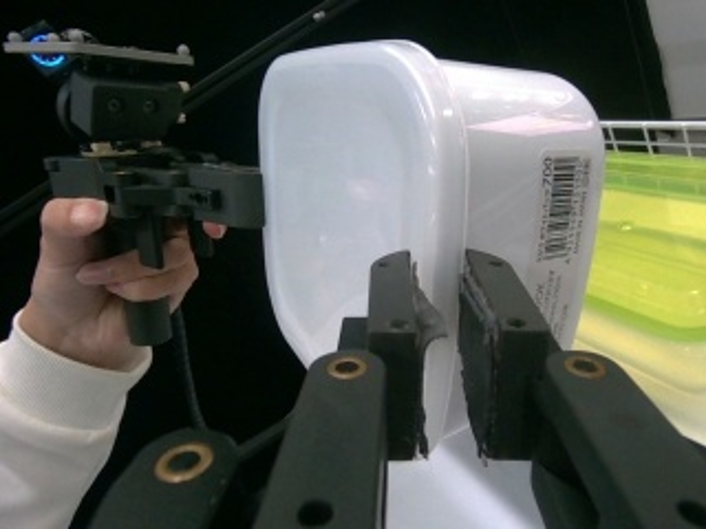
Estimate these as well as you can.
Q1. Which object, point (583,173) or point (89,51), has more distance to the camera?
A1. From the camera's viewpoint, the farther of point (583,173) and point (89,51) is point (89,51).

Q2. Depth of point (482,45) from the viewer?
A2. The estimated depth of point (482,45) from the camera is 1356 millimeters.

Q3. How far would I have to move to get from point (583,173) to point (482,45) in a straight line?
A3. The estimated distance from point (482,45) to point (583,173) is 1410 millimeters.

